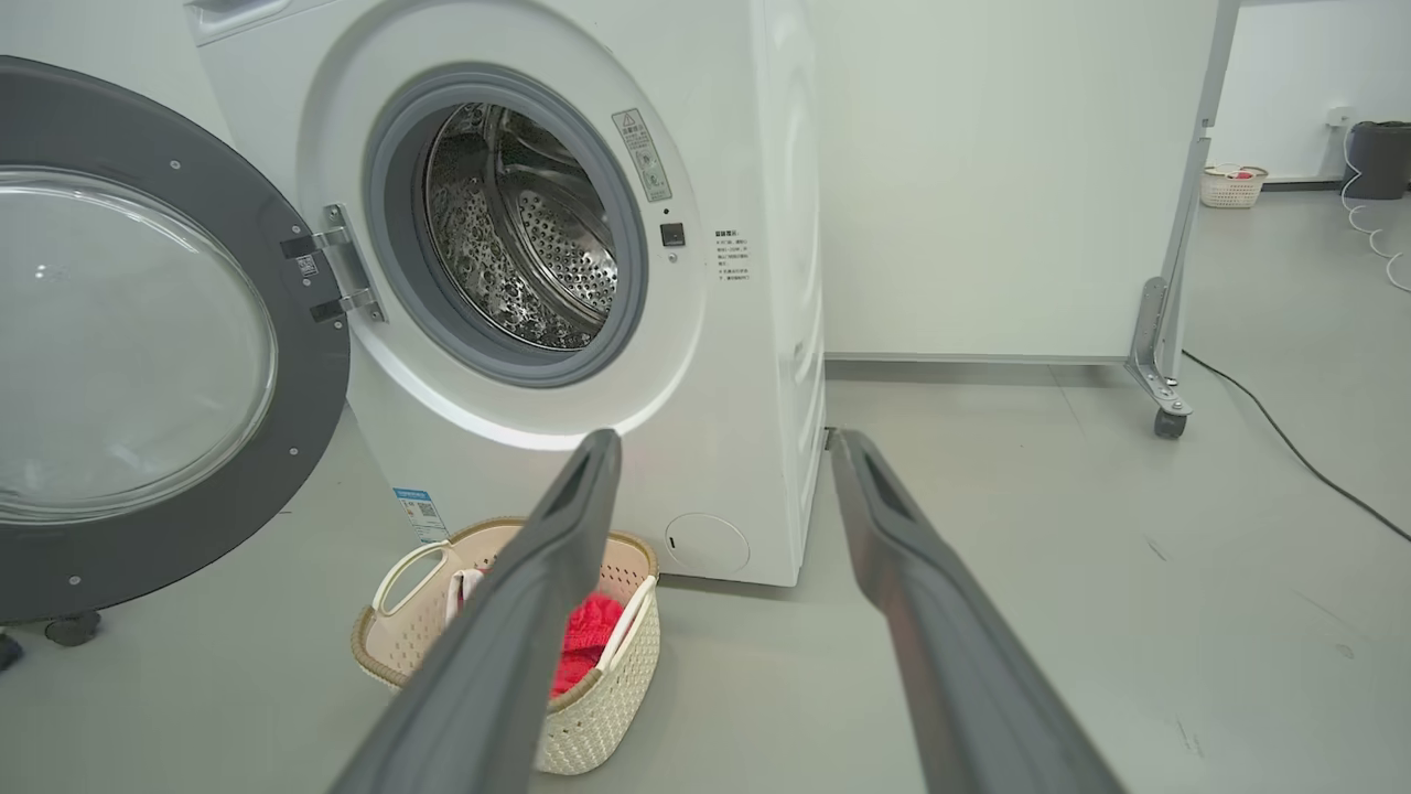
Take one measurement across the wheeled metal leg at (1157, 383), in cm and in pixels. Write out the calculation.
True span ≈ 25.2 cm
Endpoints: (1142, 295), (1167, 438)
Span in the image = √((1167 - 1142)² + (438 - 295)²) = 145 px
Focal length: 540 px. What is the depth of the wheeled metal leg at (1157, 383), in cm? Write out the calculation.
Distance from the camera = focal length · true span / span in the image = 540 · 25.2 / 145 = 93.8 cm
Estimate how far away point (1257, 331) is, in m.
1.159
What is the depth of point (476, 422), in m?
0.648
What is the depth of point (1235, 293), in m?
1.343
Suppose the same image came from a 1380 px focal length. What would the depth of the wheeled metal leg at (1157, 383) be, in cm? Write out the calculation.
Distance from the camera = focal length · true span / span in the image = 1380 · 25.2 / 145 = 239.8 cm
